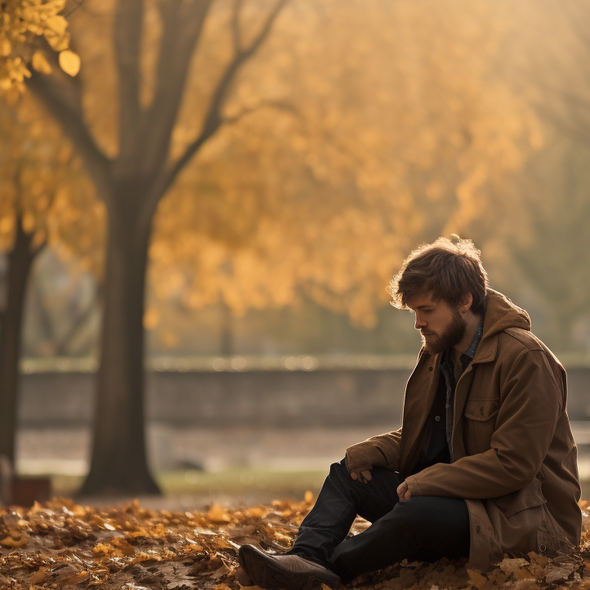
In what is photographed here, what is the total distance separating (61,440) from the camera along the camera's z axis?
40.9 metres

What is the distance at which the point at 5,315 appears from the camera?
27411 mm

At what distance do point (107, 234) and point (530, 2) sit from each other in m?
18.1

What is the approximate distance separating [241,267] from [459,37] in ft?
19.4

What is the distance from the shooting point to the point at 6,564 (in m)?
9.90

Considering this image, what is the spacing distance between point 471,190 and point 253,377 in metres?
18.8

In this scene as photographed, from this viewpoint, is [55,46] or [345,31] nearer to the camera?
[55,46]

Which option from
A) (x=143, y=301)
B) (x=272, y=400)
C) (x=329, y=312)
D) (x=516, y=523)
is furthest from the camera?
(x=329, y=312)

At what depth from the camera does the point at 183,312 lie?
74665 mm

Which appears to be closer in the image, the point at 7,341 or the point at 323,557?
the point at 323,557

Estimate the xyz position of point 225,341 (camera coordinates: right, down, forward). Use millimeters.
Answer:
(-2222, 1468, 69838)

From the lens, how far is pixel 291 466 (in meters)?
32.4

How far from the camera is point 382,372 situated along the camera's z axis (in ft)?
154

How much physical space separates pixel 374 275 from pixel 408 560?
20.7 meters

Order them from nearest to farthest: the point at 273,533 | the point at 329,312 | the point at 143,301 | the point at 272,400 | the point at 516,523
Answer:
the point at 516,523, the point at 273,533, the point at 143,301, the point at 272,400, the point at 329,312

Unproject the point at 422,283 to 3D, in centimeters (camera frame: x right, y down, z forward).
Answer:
(49, -4, 843)

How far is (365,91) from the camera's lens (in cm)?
2660

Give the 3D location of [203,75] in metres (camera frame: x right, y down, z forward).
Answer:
(-1.09, -2.63, 26.32)

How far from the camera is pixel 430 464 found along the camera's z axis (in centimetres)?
900

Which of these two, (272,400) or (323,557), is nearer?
(323,557)

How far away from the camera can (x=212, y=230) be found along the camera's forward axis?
27480 mm

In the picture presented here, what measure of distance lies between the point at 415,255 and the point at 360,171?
1840cm

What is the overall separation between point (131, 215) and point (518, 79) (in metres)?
19.8
